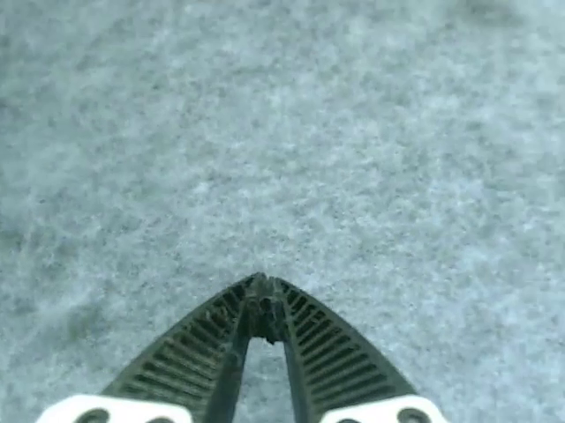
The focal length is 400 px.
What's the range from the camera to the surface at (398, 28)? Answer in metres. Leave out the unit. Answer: 0.151
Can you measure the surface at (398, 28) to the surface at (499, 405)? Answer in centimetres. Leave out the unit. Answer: 13.6
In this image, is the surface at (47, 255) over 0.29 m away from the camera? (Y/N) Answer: N.
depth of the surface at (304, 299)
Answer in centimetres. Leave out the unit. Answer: 11.4
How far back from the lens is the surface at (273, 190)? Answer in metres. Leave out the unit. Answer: 0.146
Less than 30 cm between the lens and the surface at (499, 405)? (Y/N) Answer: Y.
